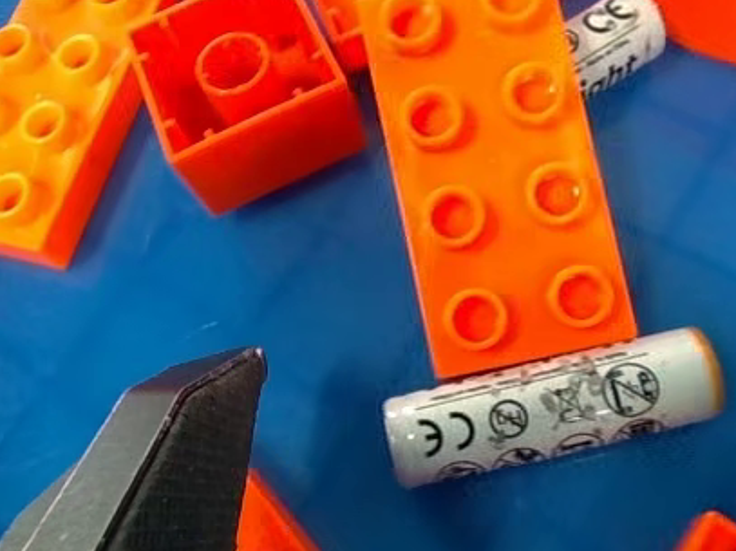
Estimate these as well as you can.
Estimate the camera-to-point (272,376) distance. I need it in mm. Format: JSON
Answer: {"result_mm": 121}
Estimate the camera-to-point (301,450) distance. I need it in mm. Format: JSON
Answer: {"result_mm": 115}
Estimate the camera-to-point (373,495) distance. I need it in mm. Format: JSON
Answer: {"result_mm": 110}
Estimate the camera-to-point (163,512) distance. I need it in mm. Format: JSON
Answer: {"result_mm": 67}
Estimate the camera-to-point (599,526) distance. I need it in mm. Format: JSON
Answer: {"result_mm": 104}
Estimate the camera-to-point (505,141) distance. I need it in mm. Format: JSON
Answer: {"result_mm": 115}
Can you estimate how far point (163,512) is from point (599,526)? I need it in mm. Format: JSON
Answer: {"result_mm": 67}
